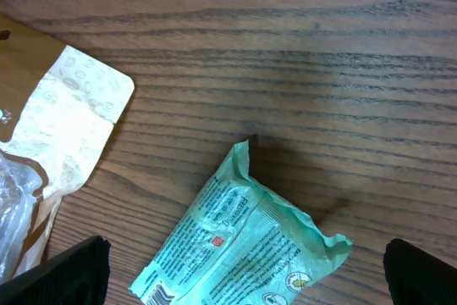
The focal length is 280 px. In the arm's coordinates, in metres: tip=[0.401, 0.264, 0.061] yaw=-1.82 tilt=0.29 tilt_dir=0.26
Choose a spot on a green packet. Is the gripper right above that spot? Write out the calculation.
Green packet: pixel (245, 252)
Spot straight below the gripper: (265, 212)
Error right in the picture ≈ -0.009 m
Error up in the picture ≈ -0.022 m
Picture right, in the arm's axes = (cos(yaw), sin(yaw)) = (cos(-1.82), sin(-1.82)) = (-0.247, -0.969)
Picture up, in the arm's axes = (-sin(yaw), cos(yaw)) = (0.969, -0.247)
Move = error right × picture right + error up × picture up = -0.009 × (-0.247, -0.969) + (-0.022) × (0.969, -0.247) = (-0.019, 0.014) m
Target = tip + move = (0.401, 0.264) + (-0.019, 0.014) = (0.382, 0.278) m
Distance to move = √((-0.019)² + 0.014²) = 0.024 m
Lined up (within 0.02 m)? 0.024 ≥ 0.02, so no
